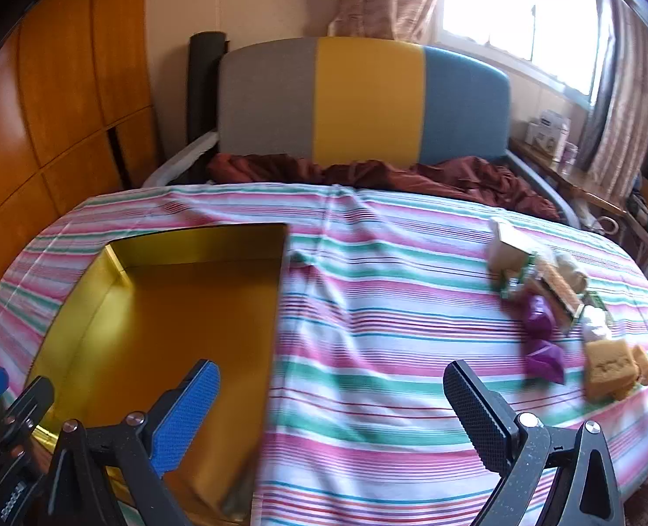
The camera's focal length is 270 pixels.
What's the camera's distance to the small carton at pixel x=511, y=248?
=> 11.2 inches
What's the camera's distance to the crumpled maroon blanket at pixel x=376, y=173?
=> 18.5 inches
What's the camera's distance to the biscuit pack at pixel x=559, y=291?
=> 9.2 inches
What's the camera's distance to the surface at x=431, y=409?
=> 7.1 inches
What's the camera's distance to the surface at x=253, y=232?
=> 11.3 inches
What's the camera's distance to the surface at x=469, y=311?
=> 10.3 inches
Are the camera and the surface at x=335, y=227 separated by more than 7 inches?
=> Yes
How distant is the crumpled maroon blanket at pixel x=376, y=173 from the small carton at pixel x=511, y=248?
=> 10.9 inches
